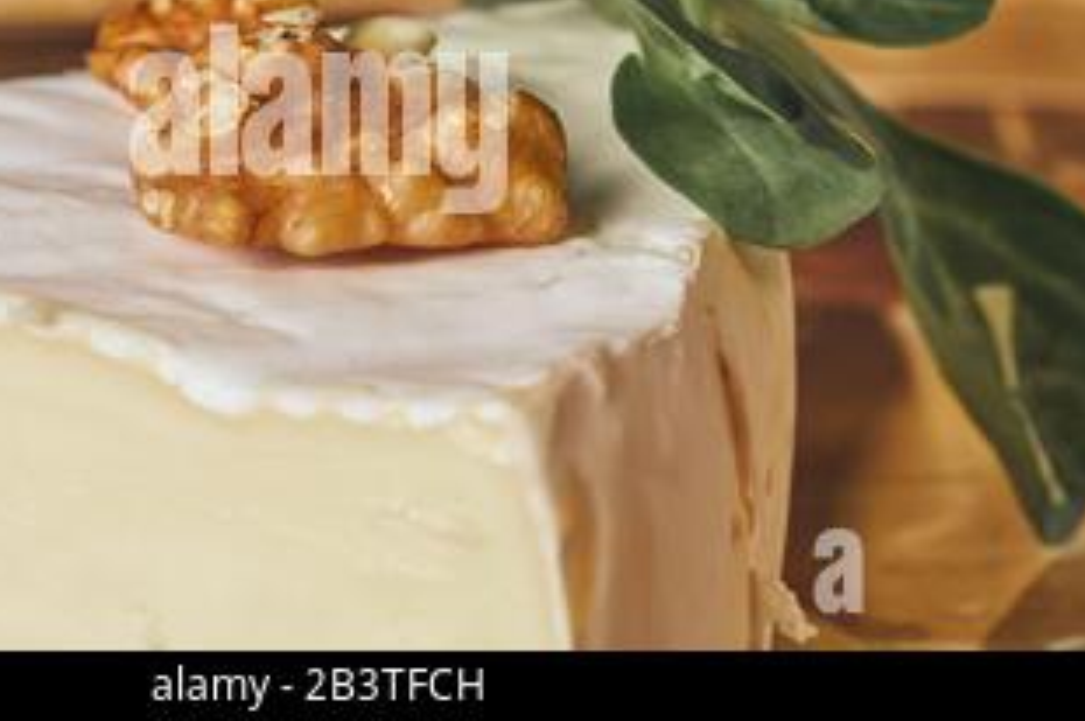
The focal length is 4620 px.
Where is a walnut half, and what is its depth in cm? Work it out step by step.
Location: (320, 127)
Edge pixels: (92, 61), (565, 201)
Span in the image = √((565 - 92)² + (201 - 61)²) = 493 px
Physical span ≈ 3.1 cm
Depth = focal length × physical span / span in the image = 4620 × 3.1 / 493 = 29.1 cm
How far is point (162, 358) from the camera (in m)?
0.271
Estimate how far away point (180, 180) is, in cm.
28.8
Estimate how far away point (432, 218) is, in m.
0.285
